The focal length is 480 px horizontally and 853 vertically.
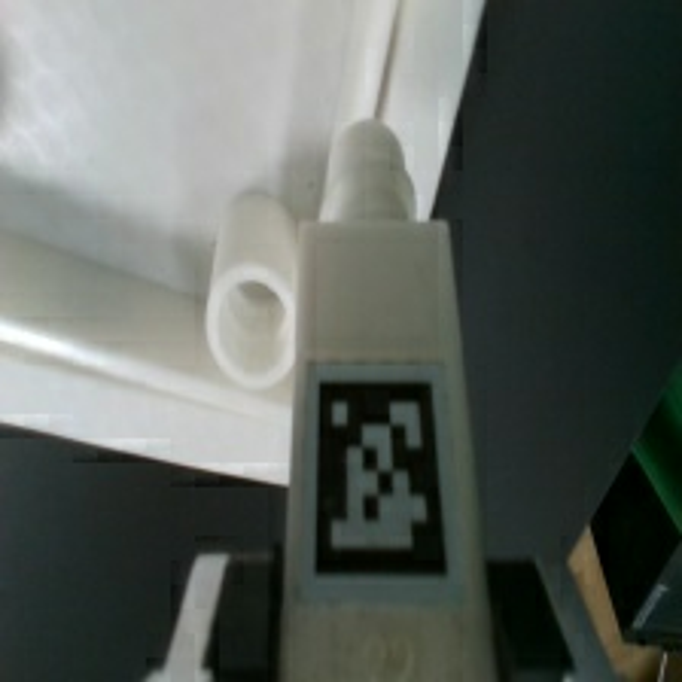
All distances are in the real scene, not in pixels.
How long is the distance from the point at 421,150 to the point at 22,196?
0.143 metres

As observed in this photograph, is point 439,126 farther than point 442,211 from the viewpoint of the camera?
No

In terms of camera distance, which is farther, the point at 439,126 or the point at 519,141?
the point at 519,141

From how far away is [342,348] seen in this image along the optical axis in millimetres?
80

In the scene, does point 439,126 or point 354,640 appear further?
point 439,126

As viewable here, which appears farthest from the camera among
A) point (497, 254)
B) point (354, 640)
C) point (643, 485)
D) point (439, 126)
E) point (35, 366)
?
point (643, 485)

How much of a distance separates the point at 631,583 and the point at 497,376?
771mm

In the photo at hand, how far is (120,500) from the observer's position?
0.801 feet

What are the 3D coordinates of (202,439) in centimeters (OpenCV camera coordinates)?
(-5.7, 2.3, 19.0)

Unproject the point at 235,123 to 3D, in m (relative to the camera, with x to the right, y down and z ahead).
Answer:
(-0.039, -0.042, 0.170)

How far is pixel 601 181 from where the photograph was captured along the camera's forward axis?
191 millimetres

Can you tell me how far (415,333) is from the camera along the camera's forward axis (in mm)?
81

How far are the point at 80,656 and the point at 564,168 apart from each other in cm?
30.8

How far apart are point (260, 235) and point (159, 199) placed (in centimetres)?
4.2

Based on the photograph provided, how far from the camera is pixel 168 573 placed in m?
0.269

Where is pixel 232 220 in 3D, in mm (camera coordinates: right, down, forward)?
(-41, -24, 175)

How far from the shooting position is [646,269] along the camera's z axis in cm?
21.0

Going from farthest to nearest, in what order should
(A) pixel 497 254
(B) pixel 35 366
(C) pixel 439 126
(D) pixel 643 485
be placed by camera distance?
1. (D) pixel 643 485
2. (A) pixel 497 254
3. (B) pixel 35 366
4. (C) pixel 439 126

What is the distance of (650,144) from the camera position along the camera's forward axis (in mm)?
186

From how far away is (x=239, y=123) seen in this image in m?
0.170

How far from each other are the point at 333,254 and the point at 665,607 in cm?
92.7

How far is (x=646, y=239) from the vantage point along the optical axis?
0.203 m
